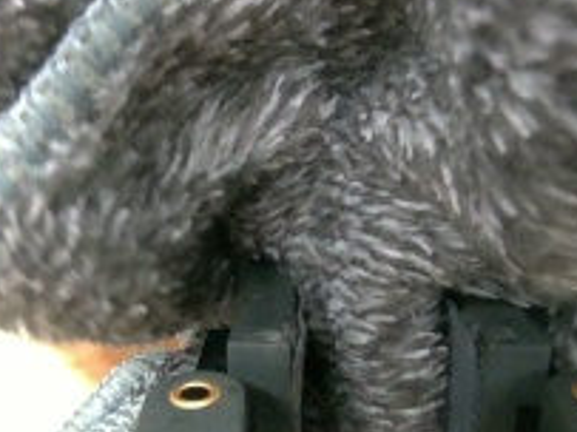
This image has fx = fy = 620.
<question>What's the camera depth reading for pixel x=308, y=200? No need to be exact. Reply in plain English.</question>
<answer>Pixel x=308, y=200 sits 87 mm from the camera.</answer>
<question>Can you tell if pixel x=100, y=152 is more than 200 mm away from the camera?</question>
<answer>no</answer>
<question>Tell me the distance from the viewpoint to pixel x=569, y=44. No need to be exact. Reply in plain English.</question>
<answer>The range from the camera to pixel x=569, y=44 is 63 mm.</answer>
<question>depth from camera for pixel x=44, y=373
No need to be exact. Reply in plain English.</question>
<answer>The distance between the lens and pixel x=44, y=373 is 208 mm.</answer>
